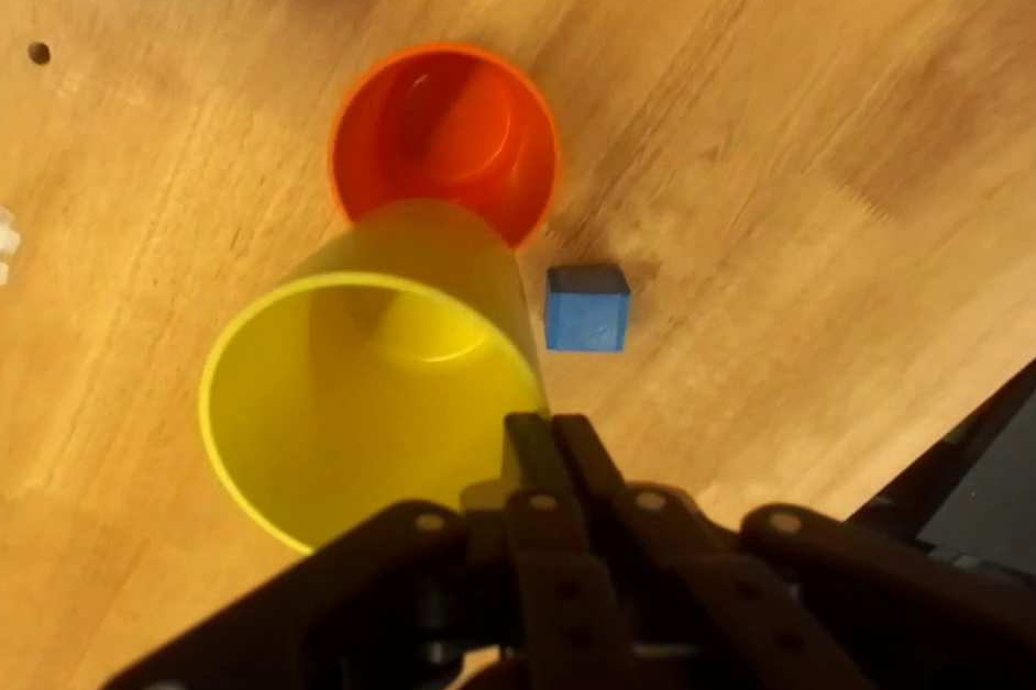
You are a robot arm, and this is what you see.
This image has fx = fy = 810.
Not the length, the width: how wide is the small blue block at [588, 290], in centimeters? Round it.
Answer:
Around 3 cm
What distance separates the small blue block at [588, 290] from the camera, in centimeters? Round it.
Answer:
Around 34 cm
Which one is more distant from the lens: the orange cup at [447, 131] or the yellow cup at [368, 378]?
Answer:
The orange cup
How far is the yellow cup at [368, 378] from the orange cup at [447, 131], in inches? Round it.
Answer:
Around 6 in
